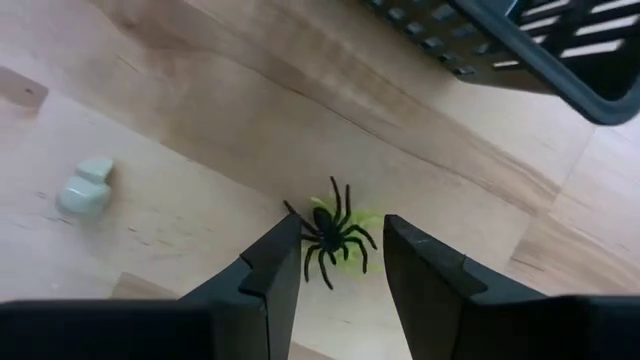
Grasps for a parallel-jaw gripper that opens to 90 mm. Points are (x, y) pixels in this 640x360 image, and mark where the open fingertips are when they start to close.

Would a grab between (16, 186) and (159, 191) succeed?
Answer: Yes

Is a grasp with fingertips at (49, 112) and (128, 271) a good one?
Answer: No

